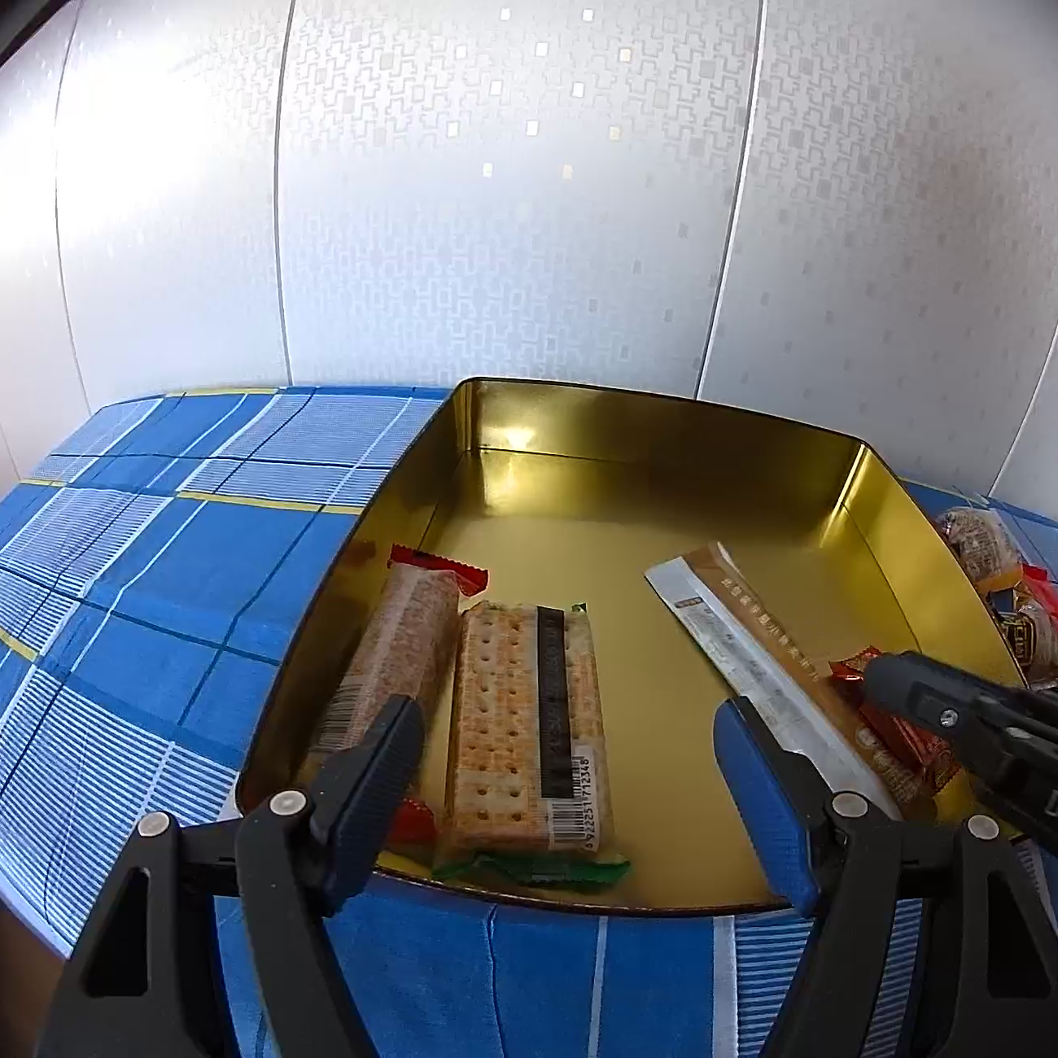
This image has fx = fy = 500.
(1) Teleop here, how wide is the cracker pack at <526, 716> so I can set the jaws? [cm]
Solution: 4.9 centimeters.
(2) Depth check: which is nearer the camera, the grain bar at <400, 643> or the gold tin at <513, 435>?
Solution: The grain bar.
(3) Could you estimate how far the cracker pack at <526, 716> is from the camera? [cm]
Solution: 15.4 centimeters.
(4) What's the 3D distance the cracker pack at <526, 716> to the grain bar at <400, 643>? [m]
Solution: 0.047 meters.
